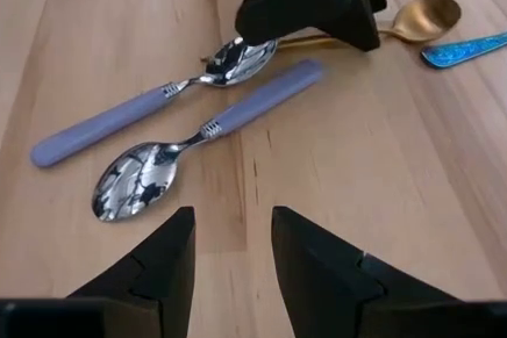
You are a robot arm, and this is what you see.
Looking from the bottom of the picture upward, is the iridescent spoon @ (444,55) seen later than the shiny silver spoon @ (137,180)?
yes
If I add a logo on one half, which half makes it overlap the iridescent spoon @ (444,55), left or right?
right
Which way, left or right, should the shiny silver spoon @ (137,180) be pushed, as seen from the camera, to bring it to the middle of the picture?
right
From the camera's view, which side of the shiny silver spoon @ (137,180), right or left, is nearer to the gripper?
right
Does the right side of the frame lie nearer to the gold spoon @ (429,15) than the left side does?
yes
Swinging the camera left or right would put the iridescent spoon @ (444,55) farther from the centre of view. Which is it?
left
